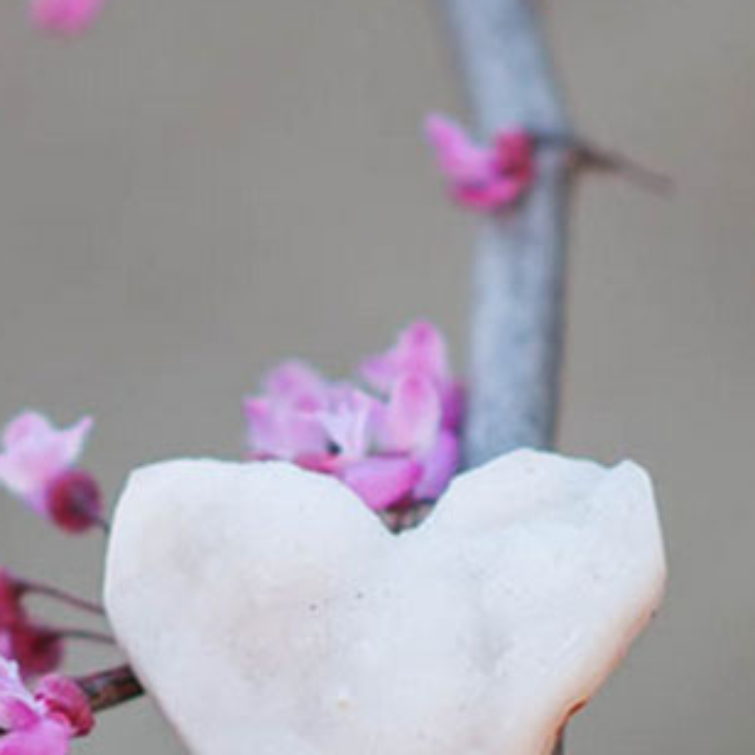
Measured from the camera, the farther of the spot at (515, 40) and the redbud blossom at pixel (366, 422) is the spot at (515, 40).
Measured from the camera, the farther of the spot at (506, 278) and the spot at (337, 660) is the spot at (506, 278).
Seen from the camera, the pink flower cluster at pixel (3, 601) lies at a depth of 27.3 centimetres.
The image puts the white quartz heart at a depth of 24.4 centimetres.
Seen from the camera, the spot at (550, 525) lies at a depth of 24.9 centimetres.
